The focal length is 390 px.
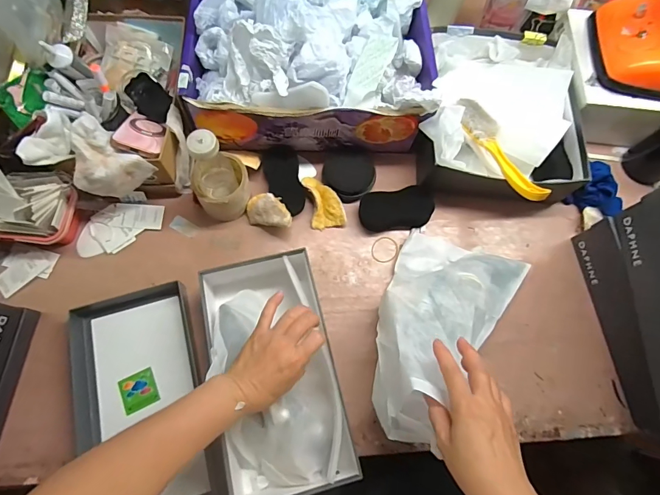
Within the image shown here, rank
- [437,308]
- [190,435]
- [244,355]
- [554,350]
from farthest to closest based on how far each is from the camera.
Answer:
[554,350]
[437,308]
[244,355]
[190,435]

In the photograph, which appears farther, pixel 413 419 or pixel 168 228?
pixel 168 228

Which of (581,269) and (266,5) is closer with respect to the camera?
(266,5)

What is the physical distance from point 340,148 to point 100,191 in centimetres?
39.8

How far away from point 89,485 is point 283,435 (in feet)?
0.774

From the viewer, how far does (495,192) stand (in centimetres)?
71.1

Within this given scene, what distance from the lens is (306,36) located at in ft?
1.795

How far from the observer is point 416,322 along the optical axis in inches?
20.93

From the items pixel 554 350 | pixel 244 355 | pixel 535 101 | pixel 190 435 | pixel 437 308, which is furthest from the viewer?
pixel 535 101

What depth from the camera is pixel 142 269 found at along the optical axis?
2.067 feet

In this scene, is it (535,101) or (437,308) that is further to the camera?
(535,101)

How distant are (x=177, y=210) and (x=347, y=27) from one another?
420 mm

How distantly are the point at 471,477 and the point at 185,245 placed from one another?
50.4cm

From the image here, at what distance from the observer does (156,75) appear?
0.684 metres

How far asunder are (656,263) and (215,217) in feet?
2.081

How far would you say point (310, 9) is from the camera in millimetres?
603

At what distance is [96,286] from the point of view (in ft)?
2.029

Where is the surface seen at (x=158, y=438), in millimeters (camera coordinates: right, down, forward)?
(-154, 169, 359)

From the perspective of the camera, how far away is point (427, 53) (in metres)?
0.624

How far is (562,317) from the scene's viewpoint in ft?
2.130

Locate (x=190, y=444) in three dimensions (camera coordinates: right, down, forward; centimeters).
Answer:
(-13.5, 18.7, 38.6)

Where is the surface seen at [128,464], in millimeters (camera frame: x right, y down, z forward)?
(-167, 177, 332)

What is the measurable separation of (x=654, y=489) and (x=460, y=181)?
0.985 m
